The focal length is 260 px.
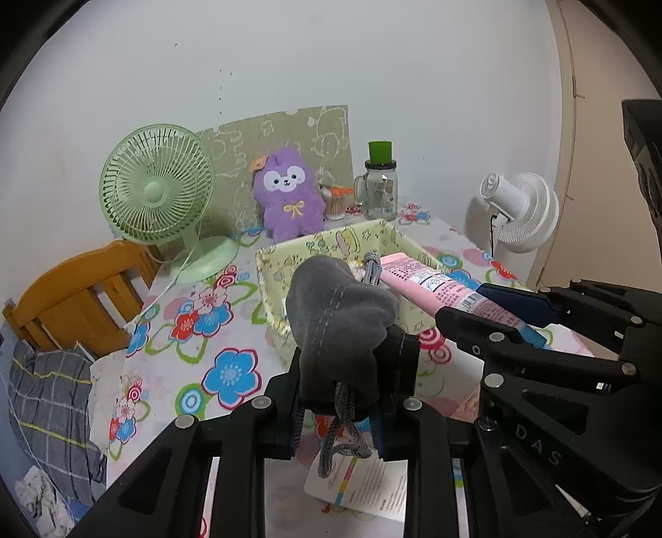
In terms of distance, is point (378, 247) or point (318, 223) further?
point (318, 223)

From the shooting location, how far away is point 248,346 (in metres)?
0.333

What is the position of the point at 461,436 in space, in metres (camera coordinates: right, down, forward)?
(0.041, 0.047, 0.065)

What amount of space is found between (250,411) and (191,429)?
0.021m

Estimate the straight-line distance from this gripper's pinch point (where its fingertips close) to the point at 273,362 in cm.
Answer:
20.3

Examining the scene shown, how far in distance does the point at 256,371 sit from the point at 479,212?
94.2 centimetres

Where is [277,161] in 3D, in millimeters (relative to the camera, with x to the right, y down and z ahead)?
(-130, -294, 522)

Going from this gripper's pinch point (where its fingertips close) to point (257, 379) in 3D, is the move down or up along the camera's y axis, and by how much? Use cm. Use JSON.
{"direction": "down", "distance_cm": 7.6}

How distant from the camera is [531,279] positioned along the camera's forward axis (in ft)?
3.741

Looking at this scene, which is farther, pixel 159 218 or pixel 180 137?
pixel 159 218

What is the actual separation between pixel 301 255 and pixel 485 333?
285 mm

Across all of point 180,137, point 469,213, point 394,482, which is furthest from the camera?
point 469,213

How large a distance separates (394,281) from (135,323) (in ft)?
1.556

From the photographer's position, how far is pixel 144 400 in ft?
0.856

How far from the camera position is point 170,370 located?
0.304 metres

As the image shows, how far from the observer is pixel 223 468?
48 mm

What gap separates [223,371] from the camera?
11.88 inches

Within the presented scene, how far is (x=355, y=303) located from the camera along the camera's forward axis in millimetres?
86

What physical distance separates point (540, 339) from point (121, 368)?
679 mm

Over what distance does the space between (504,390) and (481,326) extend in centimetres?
4.6

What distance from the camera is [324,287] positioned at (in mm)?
90

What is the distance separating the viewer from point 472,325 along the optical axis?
4.39 inches

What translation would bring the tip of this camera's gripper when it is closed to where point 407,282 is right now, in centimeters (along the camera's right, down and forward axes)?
(4.9, -4.0, 3.2)

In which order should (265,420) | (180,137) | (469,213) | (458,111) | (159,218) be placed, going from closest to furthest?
(265,420), (180,137), (159,218), (458,111), (469,213)

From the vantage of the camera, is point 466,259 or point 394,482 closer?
point 394,482

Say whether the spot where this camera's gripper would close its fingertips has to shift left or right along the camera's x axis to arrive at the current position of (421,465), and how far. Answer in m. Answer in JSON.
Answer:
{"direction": "right", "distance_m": 0.023}

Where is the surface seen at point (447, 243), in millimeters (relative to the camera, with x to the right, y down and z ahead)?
(238, -97, 487)
